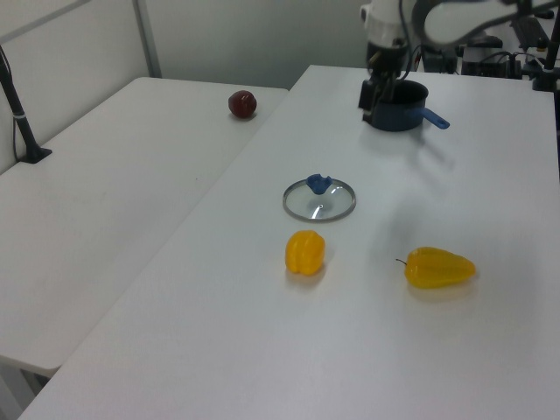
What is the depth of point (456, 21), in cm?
80.6
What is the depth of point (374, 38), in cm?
96.1
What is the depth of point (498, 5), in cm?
78.8
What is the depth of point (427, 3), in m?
0.813
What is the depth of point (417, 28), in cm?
84.8
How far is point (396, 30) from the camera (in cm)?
93.3
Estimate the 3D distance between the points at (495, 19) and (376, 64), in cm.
24.4
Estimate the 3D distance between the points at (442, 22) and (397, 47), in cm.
17.4
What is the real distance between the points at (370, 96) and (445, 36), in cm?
21.3
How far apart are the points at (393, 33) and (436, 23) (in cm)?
13.3
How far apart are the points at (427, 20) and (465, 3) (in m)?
0.057
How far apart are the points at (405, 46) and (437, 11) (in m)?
0.179
